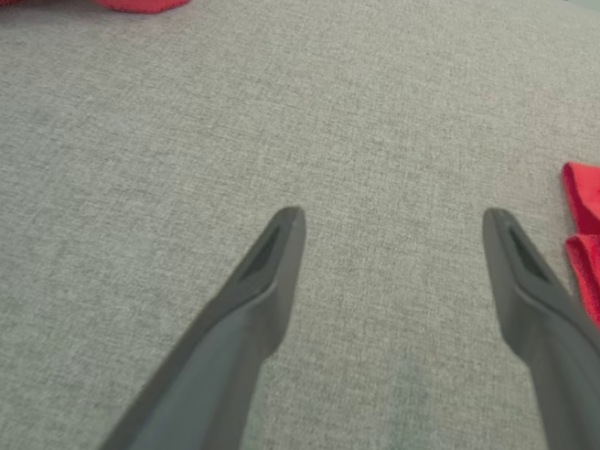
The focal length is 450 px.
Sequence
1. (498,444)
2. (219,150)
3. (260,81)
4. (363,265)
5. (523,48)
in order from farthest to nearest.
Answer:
(523,48) > (260,81) > (219,150) > (363,265) > (498,444)

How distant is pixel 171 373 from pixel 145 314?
8.3cm

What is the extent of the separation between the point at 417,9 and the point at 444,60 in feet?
0.197

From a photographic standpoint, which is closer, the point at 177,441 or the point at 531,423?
the point at 177,441

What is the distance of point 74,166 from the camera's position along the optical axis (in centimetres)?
17.7

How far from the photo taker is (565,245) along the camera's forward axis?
0.168m

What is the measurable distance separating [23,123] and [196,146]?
0.065 metres

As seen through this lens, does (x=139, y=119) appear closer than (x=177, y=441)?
No

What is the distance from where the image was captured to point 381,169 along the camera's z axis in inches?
7.27

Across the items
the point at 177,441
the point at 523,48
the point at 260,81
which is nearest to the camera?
the point at 177,441

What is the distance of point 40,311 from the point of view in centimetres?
14.9

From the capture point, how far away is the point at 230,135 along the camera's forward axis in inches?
7.47

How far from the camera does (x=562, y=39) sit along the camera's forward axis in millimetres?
279

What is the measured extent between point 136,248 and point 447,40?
208 millimetres

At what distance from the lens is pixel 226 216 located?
16.9cm

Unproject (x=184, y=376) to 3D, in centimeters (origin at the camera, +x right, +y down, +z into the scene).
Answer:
(-1.7, 2.2, 7.1)

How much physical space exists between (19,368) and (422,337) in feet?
0.392

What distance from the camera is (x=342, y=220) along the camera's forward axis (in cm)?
17.0

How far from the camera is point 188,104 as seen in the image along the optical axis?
19.9cm

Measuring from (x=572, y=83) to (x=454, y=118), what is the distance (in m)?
0.098

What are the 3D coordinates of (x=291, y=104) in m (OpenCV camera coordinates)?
(-0.004, -0.055, 0.204)

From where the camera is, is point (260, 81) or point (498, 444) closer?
point (498, 444)

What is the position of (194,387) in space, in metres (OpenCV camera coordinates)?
(-0.015, 0.024, 0.070)
